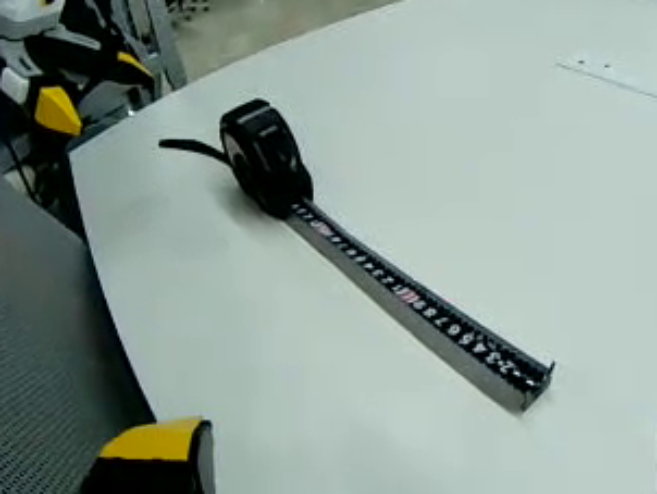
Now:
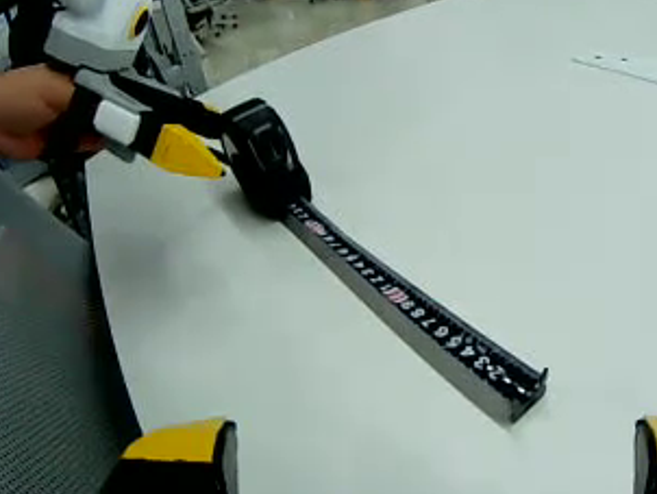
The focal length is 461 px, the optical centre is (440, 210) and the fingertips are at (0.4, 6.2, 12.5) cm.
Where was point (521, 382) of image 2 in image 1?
[529, 375]
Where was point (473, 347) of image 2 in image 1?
[484, 343]
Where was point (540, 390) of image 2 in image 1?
[546, 382]
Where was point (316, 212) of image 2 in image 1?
[320, 212]
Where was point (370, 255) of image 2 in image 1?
[378, 256]
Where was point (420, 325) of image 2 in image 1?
[434, 323]
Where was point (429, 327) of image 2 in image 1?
[442, 325]
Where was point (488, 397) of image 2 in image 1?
[501, 389]
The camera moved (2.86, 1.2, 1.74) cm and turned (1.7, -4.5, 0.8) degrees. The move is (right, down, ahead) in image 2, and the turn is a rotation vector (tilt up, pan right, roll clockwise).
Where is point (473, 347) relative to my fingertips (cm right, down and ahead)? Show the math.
Same point in image 1: (484, 343)
Lens distortion: small
Corrected for the turn = (484, 343) rotated by (-1.7, 4.5, -0.8) degrees = (523, 359)
Disparity in x = 523 − 473 = 50 px
Pixels from centre = 523 − 440 = 83 px
Depth = (focal length × move right − pixels from centre × move ahead) / disparity = (461 × 2.86 − 83 × 1.74) / 50 = (1318.46 − 144.42) / 50 = 1174.04 / 50 = 23.5 cm
Right of the camera ≈ 1.7 cm
Down from the camera ≈ 7.2 cm
Offset = (right, down, depth) − fingertips = (1.7, 7.2, 23.5) − (0.4, 6.2, 12.5) = (1.3, 1.0, 11.0) cm
Between the fingers? no
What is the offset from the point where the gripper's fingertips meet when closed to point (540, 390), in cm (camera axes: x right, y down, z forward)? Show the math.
Same point in image 1: (546, 382)
Lens distortion: significant, but it mostly cancels in the depth
Corrected for the turn = (546, 382) rotated by (-1.7, 4.5, -0.8) degrees = (589, 400)
Disparity in x = 589 − 540 = 49 px
Pixels from centre = 589 − 440 = 149 px
Depth = (focal length × move right − pixels from centre × move ahead) / disparity = (461 × 2.86 − 149 × 1.74) / 49 = (1318.46 − 259.26) / 49 = 1059.2 / 49 = 21.6 cm
Right of the camera ≈ 5.0 cm
Down from the camera ≈ 9.1 cm
Offset = (right, down, depth) − fingertips = (5.0, 9.1, 21.6) − (0.4, 6.2, 12.5) = (4.6, 2.9, 9.1) cm
Between the fingers? no
